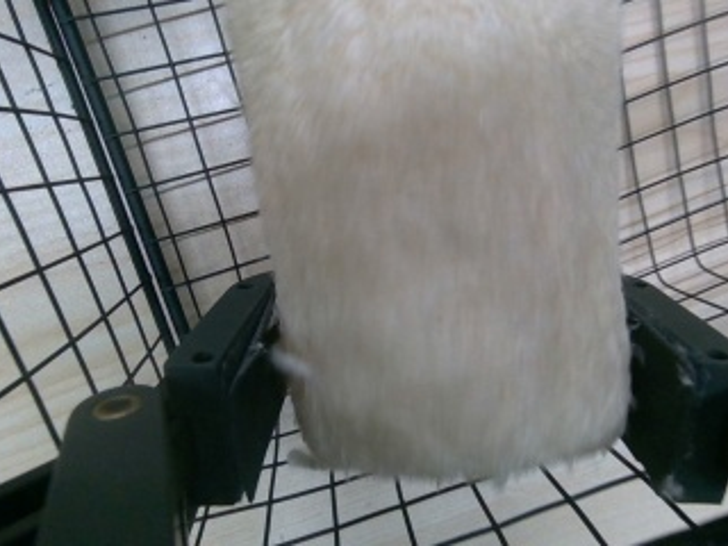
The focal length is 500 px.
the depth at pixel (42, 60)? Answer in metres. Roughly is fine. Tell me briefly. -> The depth of pixel (42, 60) is 0.12 metres.
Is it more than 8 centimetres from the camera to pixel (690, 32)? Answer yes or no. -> Yes.
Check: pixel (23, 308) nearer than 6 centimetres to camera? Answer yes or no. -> No.
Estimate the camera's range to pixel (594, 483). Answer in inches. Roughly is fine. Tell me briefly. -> The depth of pixel (594, 483) is 6 inches.
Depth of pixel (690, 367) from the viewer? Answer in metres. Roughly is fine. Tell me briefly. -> From the viewpoint of this photo, pixel (690, 367) is 0.07 metres away.
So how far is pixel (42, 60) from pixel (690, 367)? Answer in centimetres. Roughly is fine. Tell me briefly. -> In the real scene, pixel (42, 60) and pixel (690, 367) are separated by 15 centimetres, point to point.
